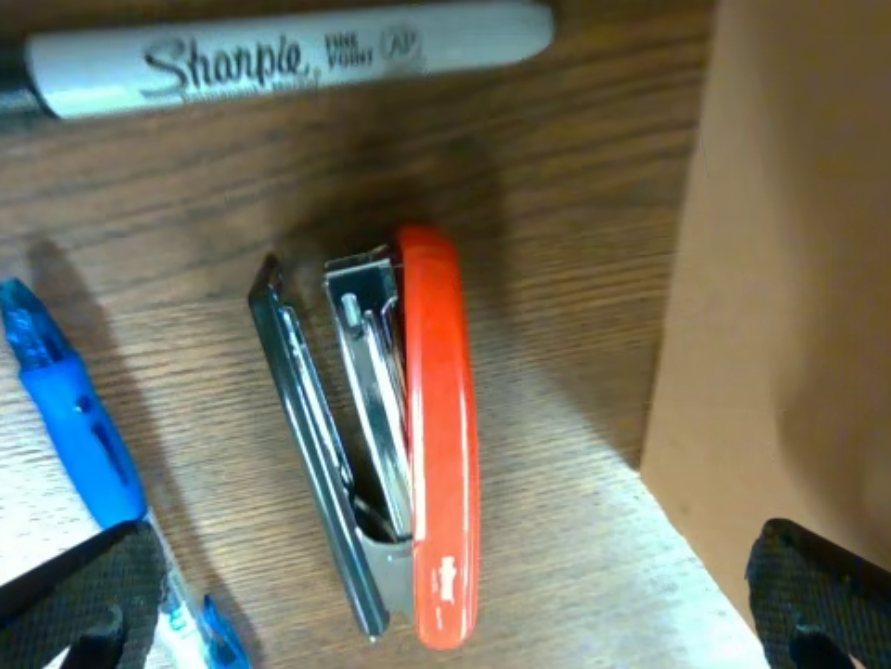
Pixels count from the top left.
Give the sideways, vertical and forward/back distances from the fingertips to the blue pen at (195,632). Give it in cm. Use a full sentence.
The hand-frame displacement from the fingertips to the blue pen at (195,632) is 6.9 cm to the left, 6.6 cm down and 3.5 cm forward.
